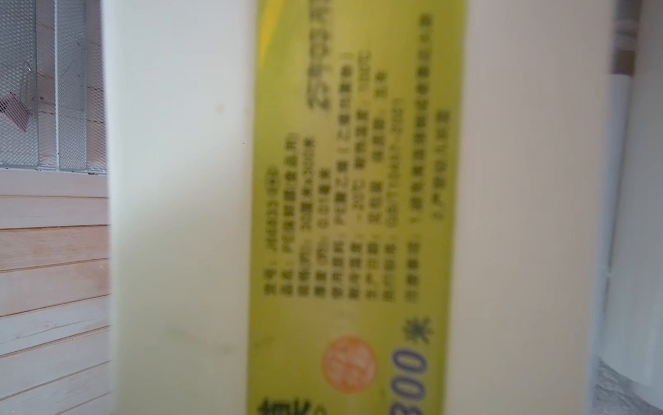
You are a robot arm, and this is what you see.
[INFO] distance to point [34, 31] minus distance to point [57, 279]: -5.8 cm
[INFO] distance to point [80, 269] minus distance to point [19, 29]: 9.6 cm
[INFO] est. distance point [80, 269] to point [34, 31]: 35.1 cm
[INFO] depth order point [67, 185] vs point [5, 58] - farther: Point [67, 185]
